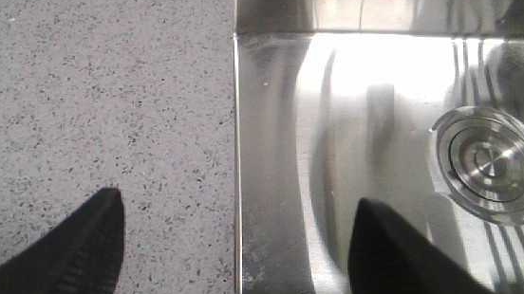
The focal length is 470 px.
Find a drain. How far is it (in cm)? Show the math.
Position in the image: (483, 145)
Endpoints: (481, 107), (481, 215)
Apparent size = 215 - 107 = 108 px
True size ≈ 12.4 cm
Depth = focal length · true size / apparent size = 470 · 12.4 / 108 = 54.0 cm
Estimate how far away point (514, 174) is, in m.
0.51
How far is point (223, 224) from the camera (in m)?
0.26
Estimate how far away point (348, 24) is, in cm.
58.7
